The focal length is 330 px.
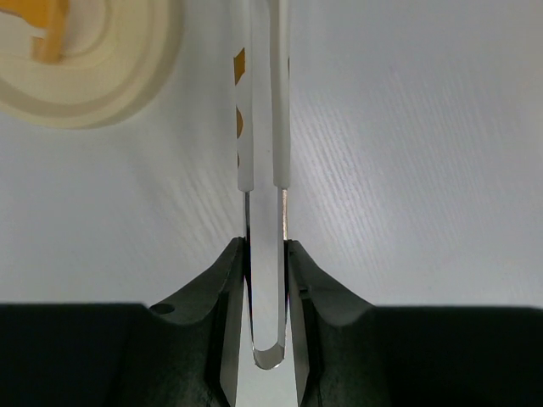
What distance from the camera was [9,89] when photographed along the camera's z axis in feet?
0.553

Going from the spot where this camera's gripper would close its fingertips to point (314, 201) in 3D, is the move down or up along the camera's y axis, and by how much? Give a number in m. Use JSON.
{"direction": "up", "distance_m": 0.022}

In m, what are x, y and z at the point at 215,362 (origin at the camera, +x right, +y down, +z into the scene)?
(-0.012, 0.032, 0.066)

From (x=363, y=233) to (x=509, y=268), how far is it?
97mm

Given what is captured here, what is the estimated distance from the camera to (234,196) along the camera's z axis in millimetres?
194

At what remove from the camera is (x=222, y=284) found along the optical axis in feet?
0.304

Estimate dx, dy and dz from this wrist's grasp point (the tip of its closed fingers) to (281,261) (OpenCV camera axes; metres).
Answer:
(0.007, 0.014, 0.054)

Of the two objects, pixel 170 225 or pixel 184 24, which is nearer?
pixel 184 24

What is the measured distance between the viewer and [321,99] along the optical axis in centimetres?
18.1

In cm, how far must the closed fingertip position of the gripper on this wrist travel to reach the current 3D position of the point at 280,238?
5.0

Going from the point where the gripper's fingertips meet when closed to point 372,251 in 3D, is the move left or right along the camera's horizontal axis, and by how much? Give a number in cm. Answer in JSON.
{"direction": "right", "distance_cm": 6.3}

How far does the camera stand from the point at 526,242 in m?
0.201

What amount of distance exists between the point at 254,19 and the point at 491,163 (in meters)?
0.155

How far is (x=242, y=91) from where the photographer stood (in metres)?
0.177

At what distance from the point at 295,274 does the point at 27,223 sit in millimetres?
182

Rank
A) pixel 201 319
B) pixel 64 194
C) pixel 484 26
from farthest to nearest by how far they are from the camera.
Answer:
pixel 64 194 → pixel 484 26 → pixel 201 319

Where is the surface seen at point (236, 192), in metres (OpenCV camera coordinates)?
(-0.021, -0.008, 0.193)

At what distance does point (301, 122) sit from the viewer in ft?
0.602

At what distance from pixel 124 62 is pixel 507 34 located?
0.202 metres

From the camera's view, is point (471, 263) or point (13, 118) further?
point (471, 263)

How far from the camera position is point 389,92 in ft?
0.589

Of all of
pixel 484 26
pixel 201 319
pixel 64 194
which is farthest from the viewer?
pixel 64 194

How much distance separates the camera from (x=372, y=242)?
0.201m

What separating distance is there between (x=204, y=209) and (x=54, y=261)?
3.98 inches

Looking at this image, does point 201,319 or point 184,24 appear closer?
point 201,319

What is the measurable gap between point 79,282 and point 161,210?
0.073m

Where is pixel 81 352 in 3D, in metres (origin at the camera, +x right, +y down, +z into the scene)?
(-0.018, 0.014, 0.031)
